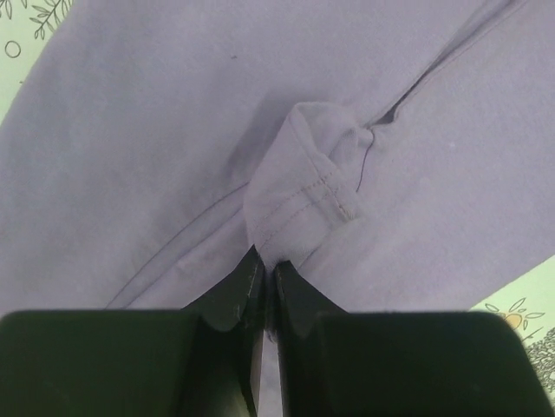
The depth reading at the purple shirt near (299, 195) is 14.1 centimetres.
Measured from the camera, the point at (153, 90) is 14.0 centimetres away.
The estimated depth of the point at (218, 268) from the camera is 17.1 centimetres.
